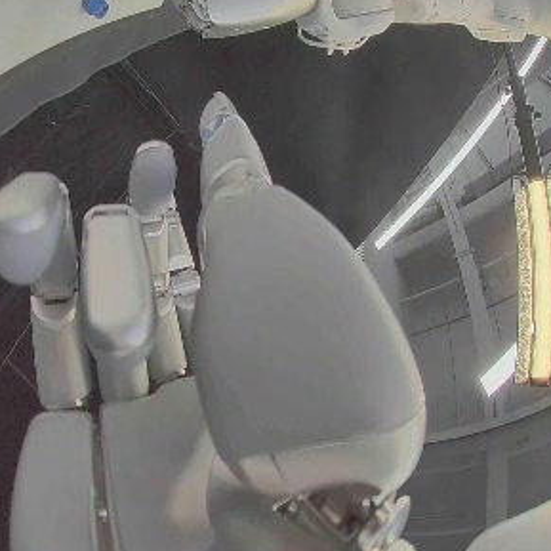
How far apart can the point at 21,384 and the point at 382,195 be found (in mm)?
1480

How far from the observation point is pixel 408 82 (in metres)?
0.824

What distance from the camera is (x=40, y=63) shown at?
0.145 m

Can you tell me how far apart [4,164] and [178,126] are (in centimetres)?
60.8

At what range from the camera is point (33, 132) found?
18.35 inches

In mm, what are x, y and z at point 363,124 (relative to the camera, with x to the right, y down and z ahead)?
(366, -465, 932)

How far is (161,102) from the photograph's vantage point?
782 millimetres

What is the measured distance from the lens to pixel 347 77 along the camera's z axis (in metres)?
0.807

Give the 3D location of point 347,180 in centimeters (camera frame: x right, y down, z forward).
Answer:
(33.0, -32.9, 109.7)

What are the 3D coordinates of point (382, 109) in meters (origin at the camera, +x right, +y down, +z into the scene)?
(0.442, -0.503, 0.893)

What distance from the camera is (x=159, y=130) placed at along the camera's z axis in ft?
2.601

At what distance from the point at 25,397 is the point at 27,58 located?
73.2 centimetres

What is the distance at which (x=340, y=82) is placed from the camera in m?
0.821

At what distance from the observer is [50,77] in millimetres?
169

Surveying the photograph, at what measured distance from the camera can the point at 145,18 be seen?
0.259 m

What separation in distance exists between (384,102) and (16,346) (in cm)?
137.6

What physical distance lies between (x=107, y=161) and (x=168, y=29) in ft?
1.515
